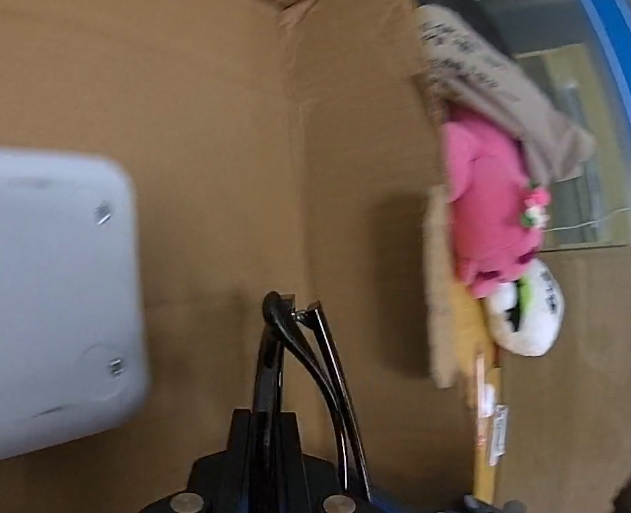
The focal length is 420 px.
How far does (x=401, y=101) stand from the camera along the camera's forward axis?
16.8 cm

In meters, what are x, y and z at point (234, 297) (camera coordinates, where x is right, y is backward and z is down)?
(-0.032, -0.163, 0.016)

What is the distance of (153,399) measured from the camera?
4.86 inches

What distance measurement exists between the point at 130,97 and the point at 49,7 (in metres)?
0.048

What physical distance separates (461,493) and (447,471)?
1.2cm

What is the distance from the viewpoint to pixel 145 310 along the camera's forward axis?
0.126 metres

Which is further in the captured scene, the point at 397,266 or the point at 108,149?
the point at 397,266

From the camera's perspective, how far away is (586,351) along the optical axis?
24.20 inches

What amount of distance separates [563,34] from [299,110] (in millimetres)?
784

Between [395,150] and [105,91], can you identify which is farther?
[395,150]

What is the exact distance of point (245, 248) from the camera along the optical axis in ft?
0.563

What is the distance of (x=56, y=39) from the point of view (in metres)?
0.105

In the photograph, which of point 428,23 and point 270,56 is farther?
point 428,23

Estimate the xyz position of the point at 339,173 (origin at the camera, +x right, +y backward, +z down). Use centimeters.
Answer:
(1.1, -18.0, -3.7)

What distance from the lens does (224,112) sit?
6.72 inches

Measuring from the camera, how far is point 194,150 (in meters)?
0.153

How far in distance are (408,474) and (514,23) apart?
0.883 m

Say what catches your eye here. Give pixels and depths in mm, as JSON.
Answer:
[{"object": "open cardboard box", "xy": [196, 83], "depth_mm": 158}]
